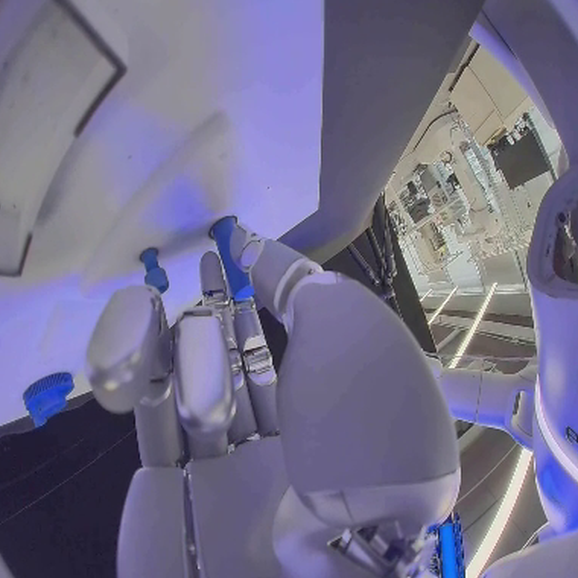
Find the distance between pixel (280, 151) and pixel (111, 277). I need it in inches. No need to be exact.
5in
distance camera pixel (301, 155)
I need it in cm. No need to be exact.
13cm
